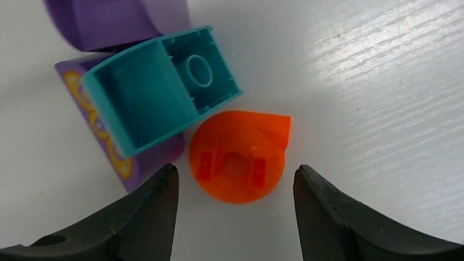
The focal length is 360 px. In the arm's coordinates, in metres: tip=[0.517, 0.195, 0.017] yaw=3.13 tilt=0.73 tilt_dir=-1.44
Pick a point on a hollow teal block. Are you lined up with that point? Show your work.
Hollow teal block: at (159, 86)
Spot straight below the gripper: (240, 163)
Offset right in the picture ≈ -0.022 m
Offset up in the picture ≈ 0.037 m
Picture right, in the arm's axes = (cos(yaw), sin(yaw)) = (cos(3.13), sin(3.13)) = (-1.000, 0.012)
Picture up, in the arm's axes = (-sin(yaw), cos(yaw)) = (-0.012, -1.000)
Move = offset right * picture right + offset up * picture up = -0.022 * (-1.000, 0.012) + 0.037 * (-0.012, -1.000) = (0.022, -0.037) m
New position = tip + move = (0.517, 0.195) + (0.022, -0.037) = (0.539, 0.158) m
Distance to move = sqrt(0.022^2 + (-0.037)^2) = 0.043 m
Lined up (within 0.02 m)? 0.043 >= 0.02, so no
